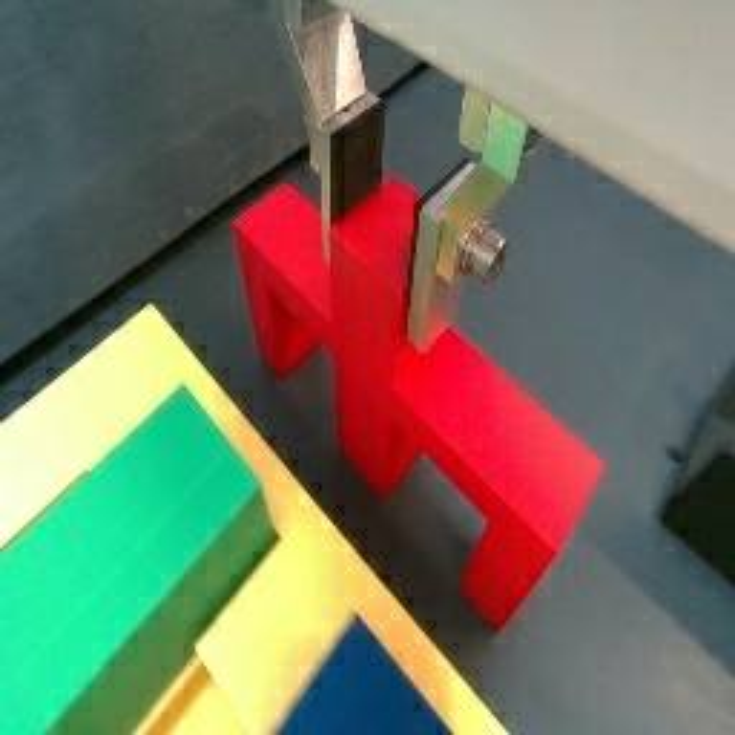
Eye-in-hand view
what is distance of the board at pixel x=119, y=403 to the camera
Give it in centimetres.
16.4 cm
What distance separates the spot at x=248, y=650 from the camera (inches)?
5.0 in
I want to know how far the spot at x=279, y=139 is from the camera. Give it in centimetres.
31.3 cm
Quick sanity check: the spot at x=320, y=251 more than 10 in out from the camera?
No
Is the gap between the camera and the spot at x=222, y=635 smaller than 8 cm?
No
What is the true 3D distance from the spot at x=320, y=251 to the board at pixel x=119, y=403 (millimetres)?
90 mm
